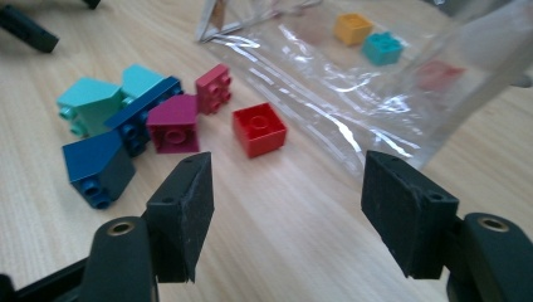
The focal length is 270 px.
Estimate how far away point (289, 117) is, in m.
0.237
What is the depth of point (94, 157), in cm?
15.7
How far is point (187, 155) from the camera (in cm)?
20.3
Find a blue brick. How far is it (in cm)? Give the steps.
Position in the image: (101, 169)
Edge pixels: (90, 137), (110, 202)
Size in the image = √((110 − 90)² + (202 − 137)²) = 68 px
Actual size ≈ 4.1 cm
Distance = focal length × actual size / size in the image = 270 × 4.1 / 68 = 16.3 cm
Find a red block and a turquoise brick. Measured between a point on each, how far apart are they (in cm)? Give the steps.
Red block: at (259, 128), depth ≈ 19.8 cm
Turquoise brick: at (89, 103), depth ≈ 18.4 cm
Difference across the image ≈ 11.6 cm
Depth difference = 19.8 − 18.4 = 1.4 cm
Distance = √(difference across the image² + depth difference²) = √(11.6² + 1.4²) = 11.7 cm
